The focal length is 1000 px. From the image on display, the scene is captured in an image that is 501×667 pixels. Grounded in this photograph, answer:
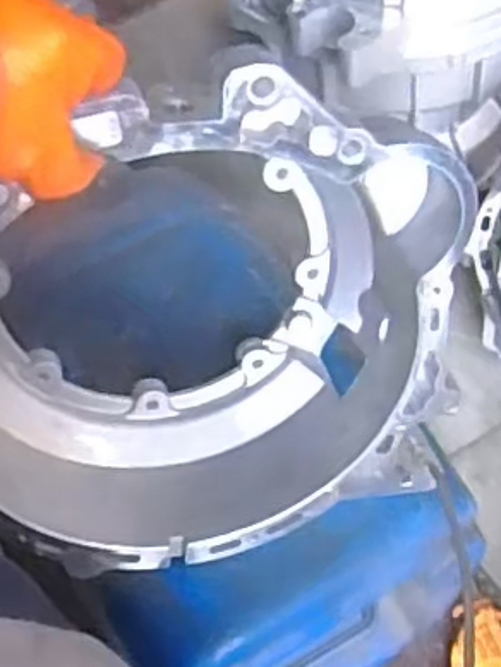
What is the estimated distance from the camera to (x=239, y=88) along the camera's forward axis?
0.508m

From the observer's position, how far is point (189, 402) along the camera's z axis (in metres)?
0.761

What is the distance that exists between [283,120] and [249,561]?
32.0 centimetres

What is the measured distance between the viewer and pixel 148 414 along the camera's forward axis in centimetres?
75.1

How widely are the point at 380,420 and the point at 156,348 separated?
0.757ft

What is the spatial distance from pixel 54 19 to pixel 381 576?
440 mm

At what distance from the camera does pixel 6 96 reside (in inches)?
17.44

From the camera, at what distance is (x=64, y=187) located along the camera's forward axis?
1.596 ft

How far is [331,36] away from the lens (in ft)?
3.173

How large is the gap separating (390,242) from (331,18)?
0.407 metres

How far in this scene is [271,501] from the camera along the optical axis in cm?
69.0

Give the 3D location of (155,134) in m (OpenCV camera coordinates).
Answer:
(-0.046, -0.097, 0.510)

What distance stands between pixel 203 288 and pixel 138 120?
361mm

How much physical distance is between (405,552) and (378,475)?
0.062m

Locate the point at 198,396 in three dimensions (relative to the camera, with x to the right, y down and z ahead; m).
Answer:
(-0.039, 0.049, 0.761)

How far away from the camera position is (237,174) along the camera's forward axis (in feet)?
3.881

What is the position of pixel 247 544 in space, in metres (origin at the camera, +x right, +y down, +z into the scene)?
(-0.001, 0.148, 0.699)

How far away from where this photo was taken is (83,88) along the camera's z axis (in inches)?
18.95
